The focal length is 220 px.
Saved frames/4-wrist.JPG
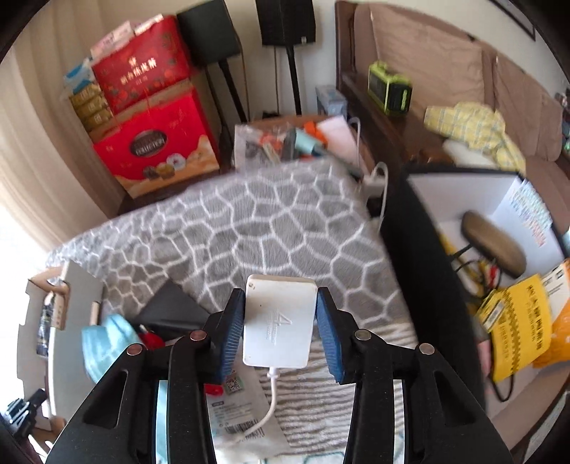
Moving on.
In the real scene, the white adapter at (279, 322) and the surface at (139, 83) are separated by 66.7 centimeters, point to point.
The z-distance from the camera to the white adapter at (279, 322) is 11.6 centimeters.
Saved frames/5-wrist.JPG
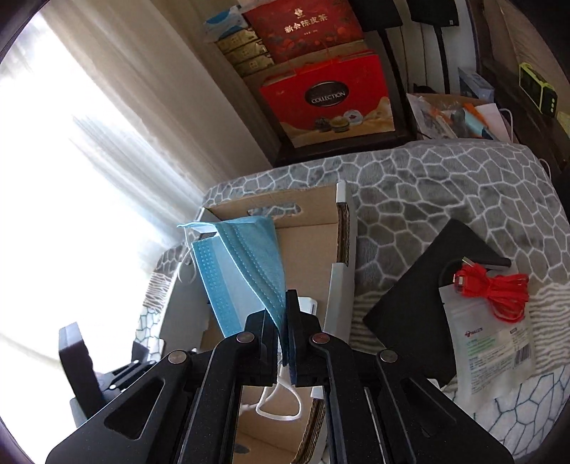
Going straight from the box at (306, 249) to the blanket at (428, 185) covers 16.2 centimeters.
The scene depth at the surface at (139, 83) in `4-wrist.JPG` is 39.6 centimeters.
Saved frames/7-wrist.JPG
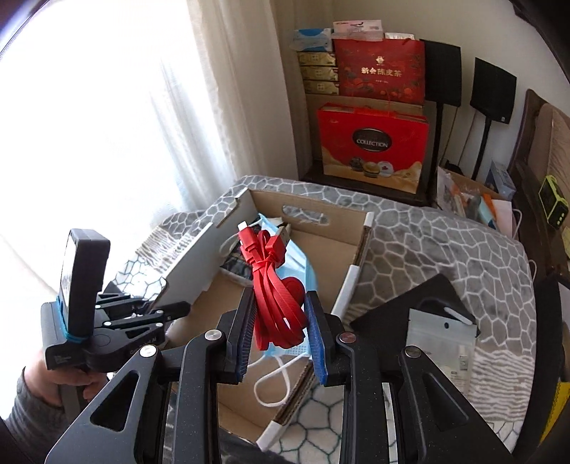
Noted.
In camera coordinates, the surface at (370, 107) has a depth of 53.4 centimeters.
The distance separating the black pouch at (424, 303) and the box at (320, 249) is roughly 15.0 centimeters.
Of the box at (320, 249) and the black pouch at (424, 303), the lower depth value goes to the black pouch.
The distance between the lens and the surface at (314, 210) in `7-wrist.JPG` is 27.3 centimeters.
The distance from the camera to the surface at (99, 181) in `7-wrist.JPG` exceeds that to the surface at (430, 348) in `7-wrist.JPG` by 19.3 centimeters.
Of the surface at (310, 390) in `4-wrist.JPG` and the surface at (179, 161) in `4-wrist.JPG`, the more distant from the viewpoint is the surface at (179, 161) in `4-wrist.JPG`.
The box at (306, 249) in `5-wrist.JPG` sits 23.8 centimeters from the camera.
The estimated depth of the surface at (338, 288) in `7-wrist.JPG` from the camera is 24.1 centimeters.
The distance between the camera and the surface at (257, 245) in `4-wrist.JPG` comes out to 20.9 centimeters.
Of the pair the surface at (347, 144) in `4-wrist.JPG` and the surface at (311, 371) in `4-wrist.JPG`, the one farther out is the surface at (347, 144) in `4-wrist.JPG`.
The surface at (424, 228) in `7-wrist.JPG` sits 27.6 centimeters from the camera.
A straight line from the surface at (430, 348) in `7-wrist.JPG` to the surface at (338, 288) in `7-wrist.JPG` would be 12.9 centimeters long.
